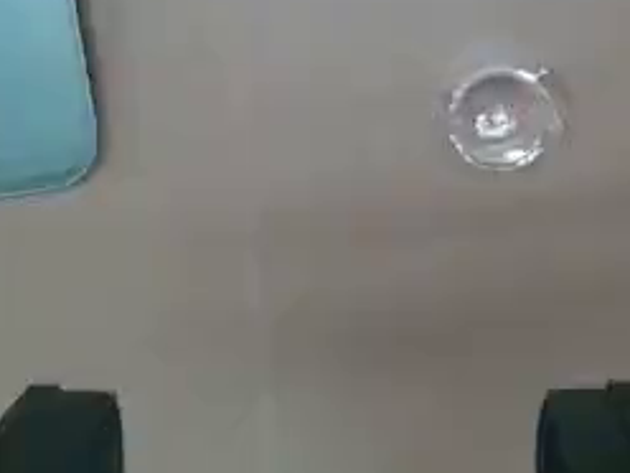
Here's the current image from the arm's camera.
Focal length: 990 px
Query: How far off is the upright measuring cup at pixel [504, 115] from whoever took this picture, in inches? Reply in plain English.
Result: The depth of the upright measuring cup at pixel [504, 115] is 24.6 inches.
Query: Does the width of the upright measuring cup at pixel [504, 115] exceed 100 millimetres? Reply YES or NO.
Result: NO
